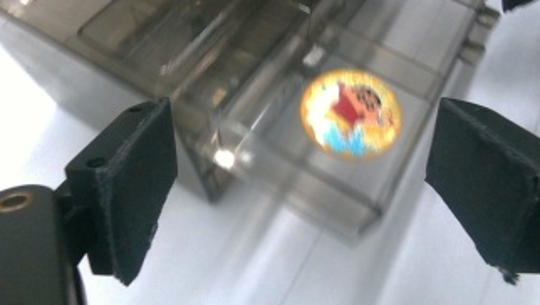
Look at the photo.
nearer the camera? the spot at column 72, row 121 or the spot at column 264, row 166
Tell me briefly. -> The spot at column 264, row 166, I think.
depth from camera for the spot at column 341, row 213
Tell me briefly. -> Looks like 5.0 inches.
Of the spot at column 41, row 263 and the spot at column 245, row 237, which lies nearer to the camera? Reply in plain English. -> The spot at column 41, row 263, by the look of it.
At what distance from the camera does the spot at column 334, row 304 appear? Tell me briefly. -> Looks like 7.5 inches.
